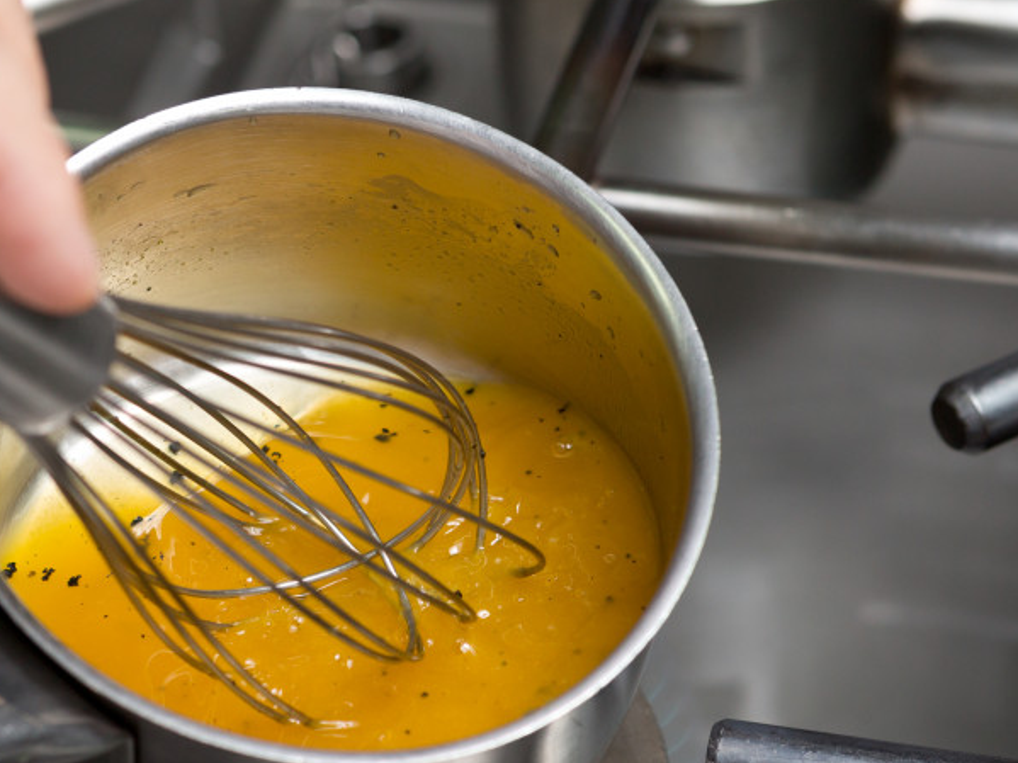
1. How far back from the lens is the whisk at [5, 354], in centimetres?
39.6 centimetres
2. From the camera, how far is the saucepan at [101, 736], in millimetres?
411 millimetres
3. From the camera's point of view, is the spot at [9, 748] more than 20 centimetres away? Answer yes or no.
yes
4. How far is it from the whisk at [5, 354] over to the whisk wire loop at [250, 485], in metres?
0.113 metres
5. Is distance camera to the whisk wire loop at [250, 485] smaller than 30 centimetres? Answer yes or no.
no
